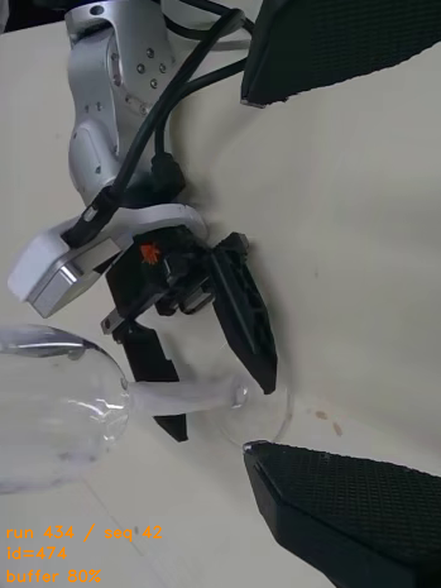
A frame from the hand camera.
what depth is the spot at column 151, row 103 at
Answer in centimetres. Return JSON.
{"result_cm": 29}
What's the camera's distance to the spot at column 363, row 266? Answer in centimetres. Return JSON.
{"result_cm": 24}
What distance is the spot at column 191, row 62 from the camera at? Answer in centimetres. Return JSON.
{"result_cm": 25}
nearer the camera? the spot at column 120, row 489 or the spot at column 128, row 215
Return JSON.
{"result": "spot at column 128, row 215"}
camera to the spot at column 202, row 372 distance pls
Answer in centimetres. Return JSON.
{"result_cm": 32}
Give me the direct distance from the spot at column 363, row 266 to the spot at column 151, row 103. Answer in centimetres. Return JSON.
{"result_cm": 15}
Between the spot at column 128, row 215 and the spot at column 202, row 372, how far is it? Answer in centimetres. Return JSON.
{"result_cm": 11}
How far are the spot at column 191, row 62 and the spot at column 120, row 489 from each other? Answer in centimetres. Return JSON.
{"result_cm": 32}
